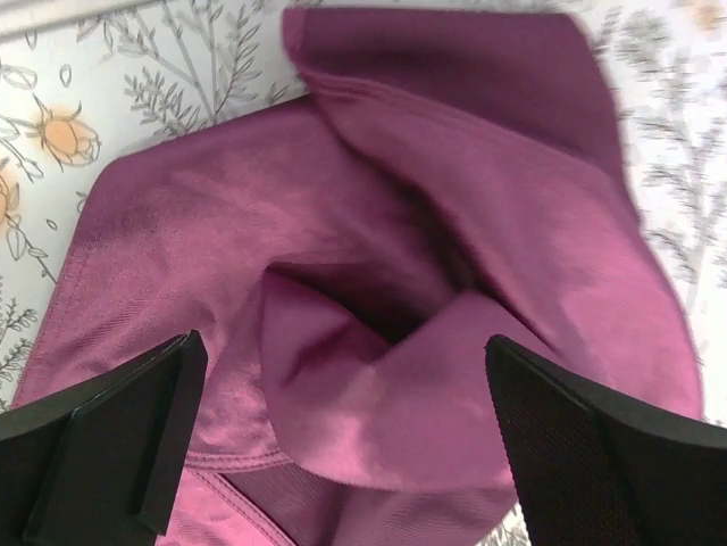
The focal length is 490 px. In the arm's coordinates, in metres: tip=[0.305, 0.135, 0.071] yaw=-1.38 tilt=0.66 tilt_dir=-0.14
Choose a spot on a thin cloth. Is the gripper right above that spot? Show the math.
Thin cloth: at (391, 221)
Where the gripper would land: (320, 306)
Gap right in the picture: about 0.034 m
Gap up in the picture: about 0.027 m
Picture right, in the arm's axes = (cos(yaw), sin(yaw)) = (cos(-1.38), sin(-1.38)) = (0.190, -0.982)
Picture up, in the arm's axes = (-sin(yaw), cos(yaw)) = (0.982, 0.190)
Move = gap right * picture right + gap up * picture up = 0.034 * (0.190, -0.982) + 0.027 * (0.982, 0.190) = (0.033, -0.028) m
Target = tip + move = (0.305, 0.135) + (0.033, -0.028) = (0.338, 0.107) m
Distance to move = sqrt(0.033^2 + (-0.028)^2) = 0.043 m
Lined up (within 0.02 m)? 0.043 >= 0.02, so no
